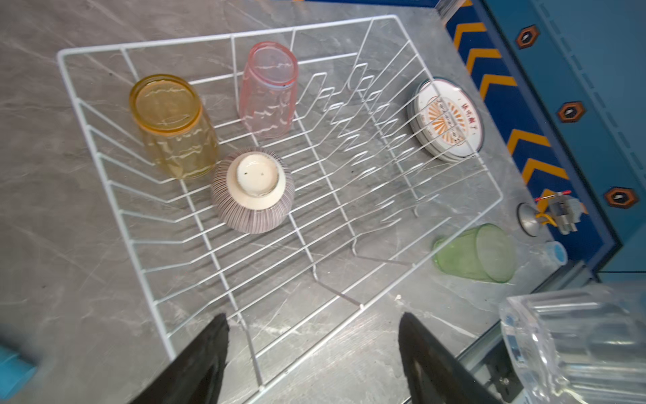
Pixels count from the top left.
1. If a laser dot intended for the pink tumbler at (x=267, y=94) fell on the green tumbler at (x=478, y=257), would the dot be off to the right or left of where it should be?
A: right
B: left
A
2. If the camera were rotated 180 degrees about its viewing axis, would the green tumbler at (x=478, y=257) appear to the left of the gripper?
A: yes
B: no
A
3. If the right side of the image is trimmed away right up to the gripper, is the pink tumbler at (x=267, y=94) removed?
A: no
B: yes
A
